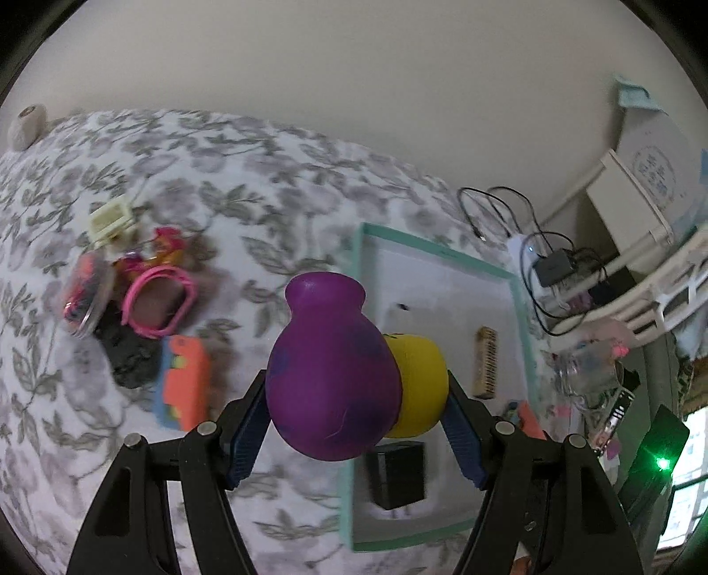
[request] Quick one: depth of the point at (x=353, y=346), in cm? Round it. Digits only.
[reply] 8
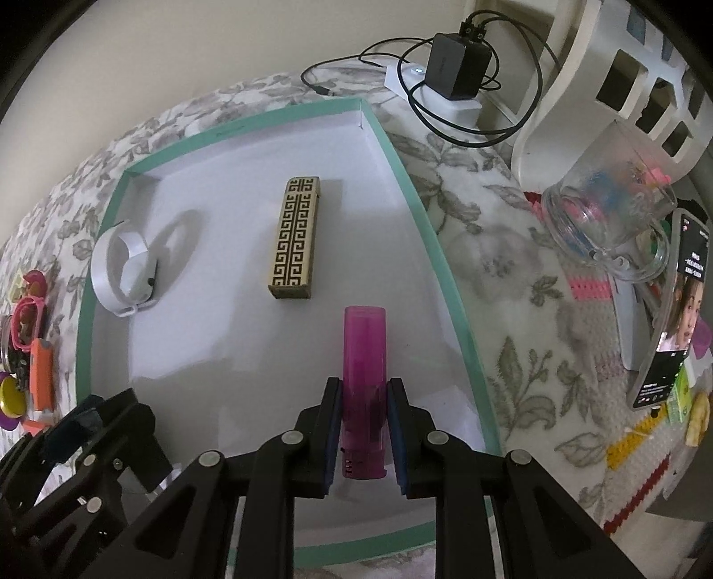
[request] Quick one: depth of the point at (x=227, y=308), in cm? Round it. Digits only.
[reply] 14
